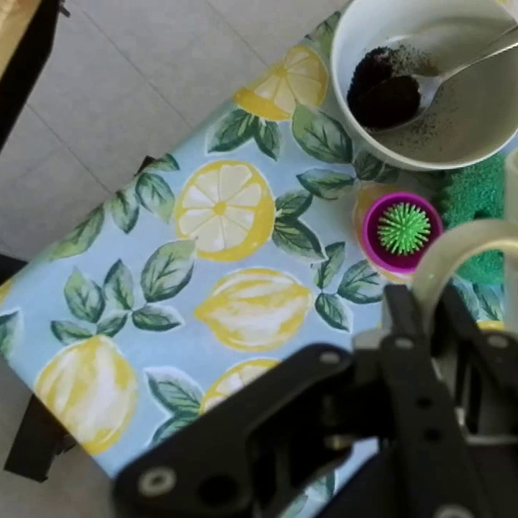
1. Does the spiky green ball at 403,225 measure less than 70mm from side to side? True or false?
True.
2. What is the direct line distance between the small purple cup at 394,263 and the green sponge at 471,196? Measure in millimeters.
Around 76mm.
